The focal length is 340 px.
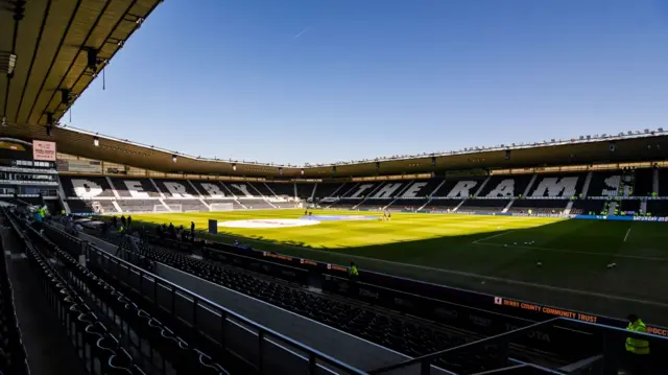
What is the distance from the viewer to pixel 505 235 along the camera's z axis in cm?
2555

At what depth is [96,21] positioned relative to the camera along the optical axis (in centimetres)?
1050

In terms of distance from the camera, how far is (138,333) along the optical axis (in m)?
5.31

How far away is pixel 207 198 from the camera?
63594mm

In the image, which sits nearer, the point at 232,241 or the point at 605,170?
the point at 232,241

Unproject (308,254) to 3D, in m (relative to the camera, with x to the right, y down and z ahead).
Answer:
(-1.40, 3.65, 18.59)

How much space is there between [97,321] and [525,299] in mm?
11442

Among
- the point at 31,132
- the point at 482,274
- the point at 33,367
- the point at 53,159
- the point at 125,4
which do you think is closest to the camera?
the point at 33,367

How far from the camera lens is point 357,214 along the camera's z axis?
48.8m

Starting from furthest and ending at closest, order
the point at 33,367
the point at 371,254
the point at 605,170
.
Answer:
1. the point at 605,170
2. the point at 371,254
3. the point at 33,367

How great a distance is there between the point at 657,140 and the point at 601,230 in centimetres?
1355

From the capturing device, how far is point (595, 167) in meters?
49.6

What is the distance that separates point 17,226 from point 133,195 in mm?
44369

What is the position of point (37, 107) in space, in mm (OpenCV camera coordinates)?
(-16818, -4552, 19266)

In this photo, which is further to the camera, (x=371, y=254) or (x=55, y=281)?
(x=371, y=254)

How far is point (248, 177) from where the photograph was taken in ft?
251

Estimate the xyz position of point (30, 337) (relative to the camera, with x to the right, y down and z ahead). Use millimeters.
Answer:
(-4923, 2441, 5523)

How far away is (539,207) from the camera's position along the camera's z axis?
46.6 metres

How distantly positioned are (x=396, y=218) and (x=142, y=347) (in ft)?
122

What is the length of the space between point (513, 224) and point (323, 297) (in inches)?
1130

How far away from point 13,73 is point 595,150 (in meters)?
51.1

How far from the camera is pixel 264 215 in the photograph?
154 feet

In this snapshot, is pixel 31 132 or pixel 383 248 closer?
pixel 383 248
